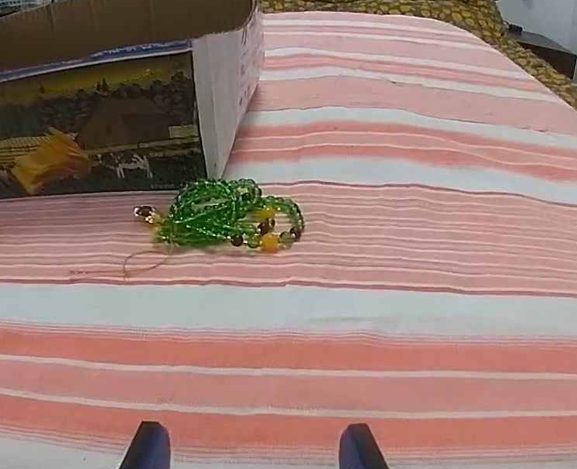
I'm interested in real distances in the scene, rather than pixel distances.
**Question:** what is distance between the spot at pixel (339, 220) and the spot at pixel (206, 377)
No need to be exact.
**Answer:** Close to 110 mm.

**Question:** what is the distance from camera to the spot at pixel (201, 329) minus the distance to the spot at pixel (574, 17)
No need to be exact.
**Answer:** Looks like -2041 mm.

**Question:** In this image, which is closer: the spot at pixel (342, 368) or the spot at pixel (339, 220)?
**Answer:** That would be the spot at pixel (342, 368).

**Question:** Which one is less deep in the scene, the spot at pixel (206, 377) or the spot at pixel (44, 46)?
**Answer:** Should be the spot at pixel (206, 377).

